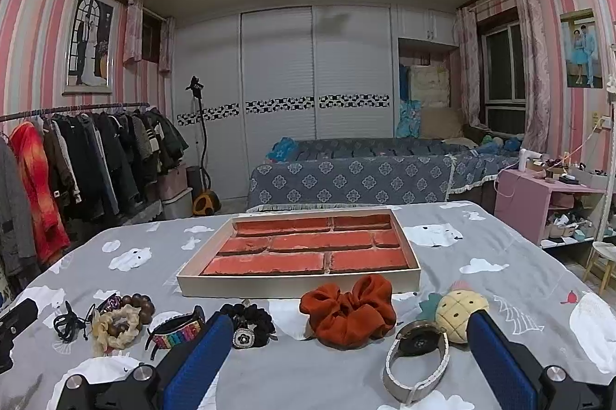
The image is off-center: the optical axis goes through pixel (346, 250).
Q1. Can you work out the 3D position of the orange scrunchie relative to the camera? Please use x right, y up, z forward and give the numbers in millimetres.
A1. (2, -82, 268)

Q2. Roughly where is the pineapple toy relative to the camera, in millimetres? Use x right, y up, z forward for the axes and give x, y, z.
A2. (102, -74, 258)

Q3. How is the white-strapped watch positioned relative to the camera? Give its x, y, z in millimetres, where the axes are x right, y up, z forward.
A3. (67, -94, 243)

